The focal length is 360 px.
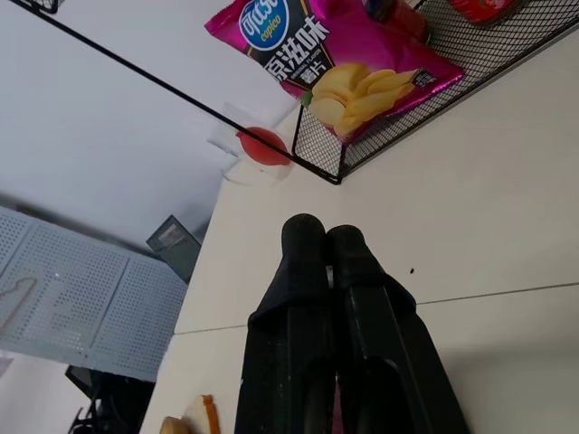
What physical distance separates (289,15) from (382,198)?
0.169 m

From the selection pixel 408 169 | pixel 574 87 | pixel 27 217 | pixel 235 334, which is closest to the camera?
pixel 574 87

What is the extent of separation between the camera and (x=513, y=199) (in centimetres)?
21.2

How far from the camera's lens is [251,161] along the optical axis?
537mm

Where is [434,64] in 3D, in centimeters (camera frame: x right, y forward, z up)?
(12.3, 28.9, 12.6)

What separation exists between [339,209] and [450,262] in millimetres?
154

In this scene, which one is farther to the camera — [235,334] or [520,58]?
[235,334]

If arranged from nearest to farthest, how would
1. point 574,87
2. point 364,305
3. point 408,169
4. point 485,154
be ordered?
point 364,305 → point 574,87 → point 485,154 → point 408,169

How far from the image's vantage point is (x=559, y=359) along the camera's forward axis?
161 mm

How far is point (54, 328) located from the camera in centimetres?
133.8

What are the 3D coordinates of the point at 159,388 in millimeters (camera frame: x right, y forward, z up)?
(-222, 638, -304)

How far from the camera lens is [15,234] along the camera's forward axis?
133.0cm

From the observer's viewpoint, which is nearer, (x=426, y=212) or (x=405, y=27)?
(x=426, y=212)

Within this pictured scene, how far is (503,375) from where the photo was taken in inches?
6.98

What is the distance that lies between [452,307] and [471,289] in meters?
0.016

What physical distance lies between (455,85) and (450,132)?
1.78 inches

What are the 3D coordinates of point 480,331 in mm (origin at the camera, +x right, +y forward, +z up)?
(109, 196, -62)

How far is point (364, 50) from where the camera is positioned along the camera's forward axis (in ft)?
0.921

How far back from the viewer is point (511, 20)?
0.888 feet

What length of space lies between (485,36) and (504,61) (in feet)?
0.158

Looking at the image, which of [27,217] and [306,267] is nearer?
[306,267]

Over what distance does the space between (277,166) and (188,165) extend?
1.387ft

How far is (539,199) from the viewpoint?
199 mm
